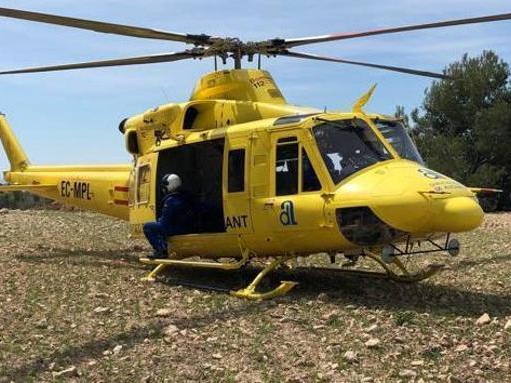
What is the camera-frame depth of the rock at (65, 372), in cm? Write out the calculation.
Edges: (52, 374), (78, 371)
Actual span parallel to the image plane ~ 23.5 cm
Apparent span = sqrt((78 - 52)**2 + (374 - 371)**2) = 26 px
Focal length ~ 730 px
Depth = focal length * actual span / apparent span = 730 * 23.5 / 26 = 659.8 cm
